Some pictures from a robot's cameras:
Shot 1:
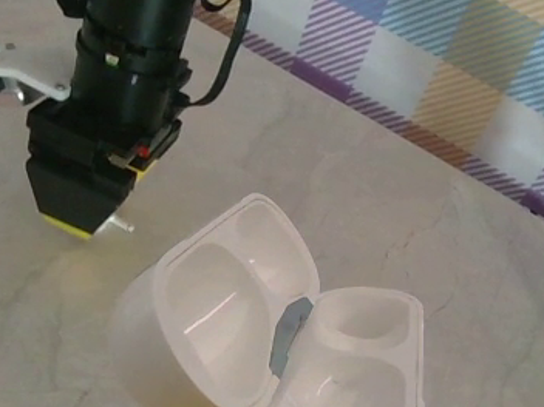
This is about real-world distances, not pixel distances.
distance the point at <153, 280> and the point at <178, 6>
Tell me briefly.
Approximately 11.9 in.
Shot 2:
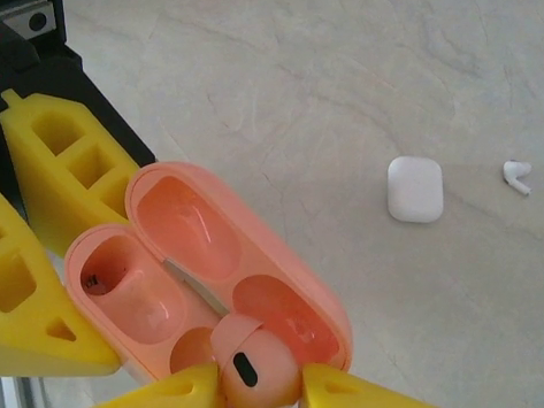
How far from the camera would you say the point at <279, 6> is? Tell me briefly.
Maybe 20.2 in.
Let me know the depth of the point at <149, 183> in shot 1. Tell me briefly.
Approximately 20.4 in.
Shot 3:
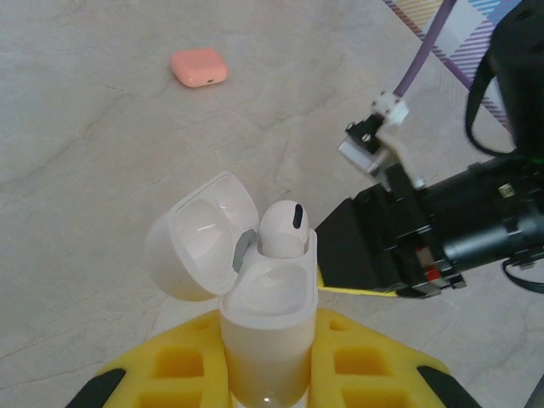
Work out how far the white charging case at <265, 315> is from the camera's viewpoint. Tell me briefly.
The white charging case at <265, 315> sits about 2.6 in away.
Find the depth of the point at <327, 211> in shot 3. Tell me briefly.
Looks like 13.3 in.
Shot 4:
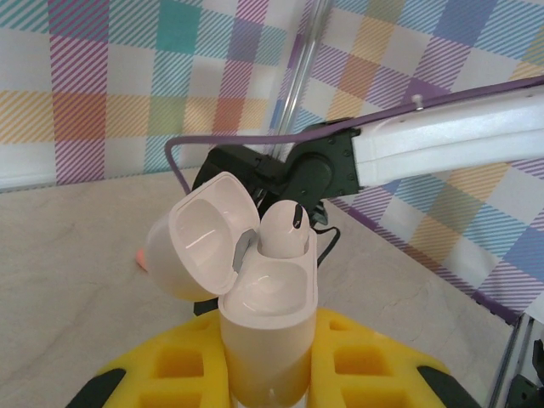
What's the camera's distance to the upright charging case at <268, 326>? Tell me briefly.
Maybe 2.4 in.
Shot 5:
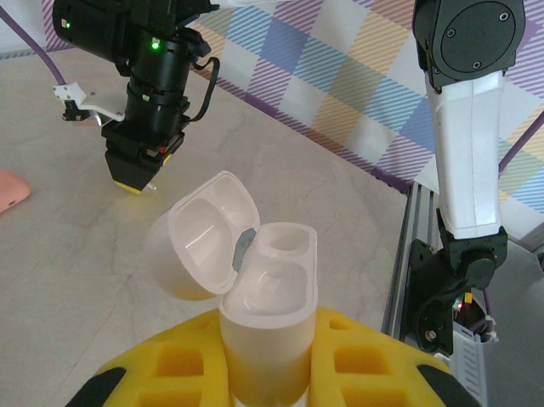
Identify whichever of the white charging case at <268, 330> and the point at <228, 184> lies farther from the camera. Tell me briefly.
The point at <228, 184> is the farther one.
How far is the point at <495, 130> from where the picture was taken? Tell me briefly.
Roughly 12.4 in from the viewpoint.
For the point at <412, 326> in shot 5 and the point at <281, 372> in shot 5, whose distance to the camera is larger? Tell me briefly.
My answer is the point at <412, 326> in shot 5.
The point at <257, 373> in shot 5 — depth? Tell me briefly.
Estimated at 2.6 in.
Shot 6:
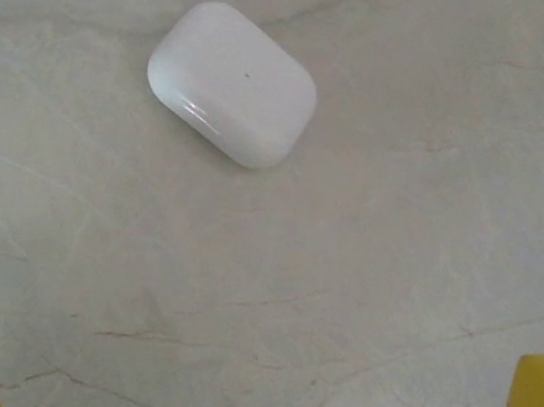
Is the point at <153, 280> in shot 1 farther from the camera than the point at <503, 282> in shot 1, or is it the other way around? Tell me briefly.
The point at <503, 282> in shot 1 is deeper.
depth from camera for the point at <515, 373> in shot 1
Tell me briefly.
18.3 in.
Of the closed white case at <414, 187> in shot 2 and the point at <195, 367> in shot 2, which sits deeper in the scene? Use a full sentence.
The closed white case at <414, 187> in shot 2 sits farther back.
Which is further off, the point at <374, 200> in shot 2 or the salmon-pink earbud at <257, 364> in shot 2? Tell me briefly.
The point at <374, 200> in shot 2 is further.
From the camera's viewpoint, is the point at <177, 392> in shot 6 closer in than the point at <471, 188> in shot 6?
yes
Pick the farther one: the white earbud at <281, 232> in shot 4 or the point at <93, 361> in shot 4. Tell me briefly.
Looks like the point at <93, 361> in shot 4.
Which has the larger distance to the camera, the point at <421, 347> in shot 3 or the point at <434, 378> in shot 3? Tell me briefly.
My answer is the point at <421, 347> in shot 3.
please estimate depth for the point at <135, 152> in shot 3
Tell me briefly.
11.7 in or so.
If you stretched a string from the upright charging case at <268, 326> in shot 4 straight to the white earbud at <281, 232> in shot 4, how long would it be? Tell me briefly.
Around 1.4 in.
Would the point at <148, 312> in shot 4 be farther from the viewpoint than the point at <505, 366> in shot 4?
no
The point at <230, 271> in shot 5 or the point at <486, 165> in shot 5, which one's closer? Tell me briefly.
Closer: the point at <230, 271> in shot 5
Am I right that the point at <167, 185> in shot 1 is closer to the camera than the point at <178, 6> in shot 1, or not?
no
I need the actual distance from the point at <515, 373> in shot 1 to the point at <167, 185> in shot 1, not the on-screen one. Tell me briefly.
Roughly 12.9 in.
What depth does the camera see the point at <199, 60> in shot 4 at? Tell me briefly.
About 27.7 in from the camera.
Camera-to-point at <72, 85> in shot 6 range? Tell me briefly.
Roughly 7.6 in.
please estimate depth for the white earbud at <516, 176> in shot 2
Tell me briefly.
Close to 15.7 in.
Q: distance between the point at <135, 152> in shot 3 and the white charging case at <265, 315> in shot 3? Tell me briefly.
About 10.5 in.
